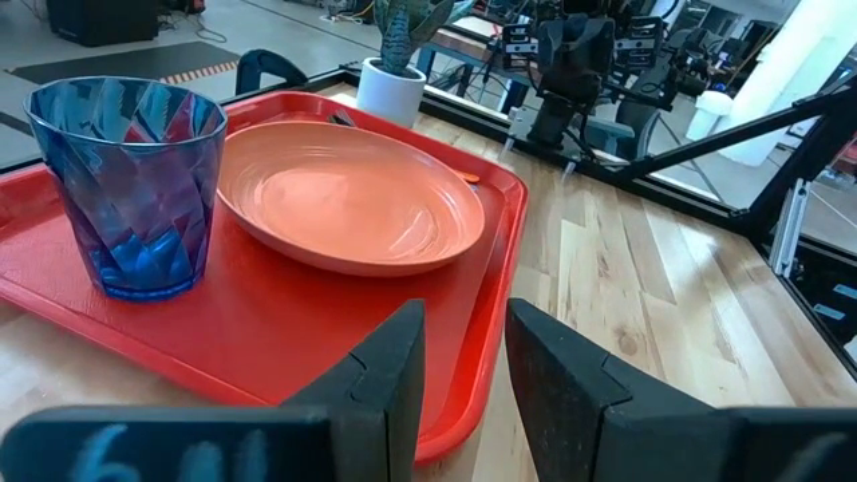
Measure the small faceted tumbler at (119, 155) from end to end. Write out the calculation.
Physical size ≈ 12.4 cm
Edges: (100, 287), (131, 79)
Apparent size = √((131 − 100)² + (287 − 79)²) = 210 px
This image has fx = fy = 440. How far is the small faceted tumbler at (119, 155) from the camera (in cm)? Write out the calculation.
Distance = focal length × physical size ÷ apparent size = 440 × 12.4 ÷ 210 = 26.0 cm
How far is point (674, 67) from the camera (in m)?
1.54
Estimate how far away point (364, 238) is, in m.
0.38
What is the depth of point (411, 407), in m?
0.08
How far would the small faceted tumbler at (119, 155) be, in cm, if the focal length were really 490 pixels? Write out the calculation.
Distance = focal length × physical size ÷ apparent size = 490 × 12.4 ÷ 210 = 28.9 cm
